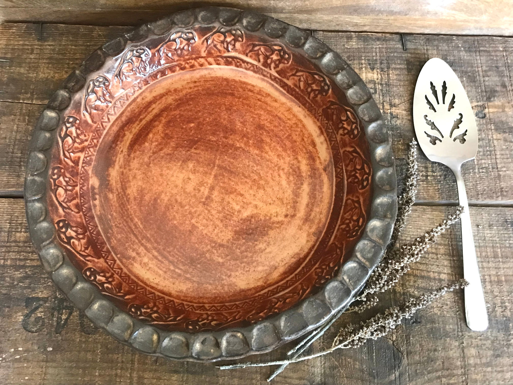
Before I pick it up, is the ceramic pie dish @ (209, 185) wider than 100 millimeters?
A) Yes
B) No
A)

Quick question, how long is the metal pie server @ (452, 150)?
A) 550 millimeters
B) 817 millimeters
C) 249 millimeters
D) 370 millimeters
C)

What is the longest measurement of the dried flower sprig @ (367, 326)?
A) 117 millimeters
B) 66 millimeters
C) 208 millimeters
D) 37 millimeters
C)

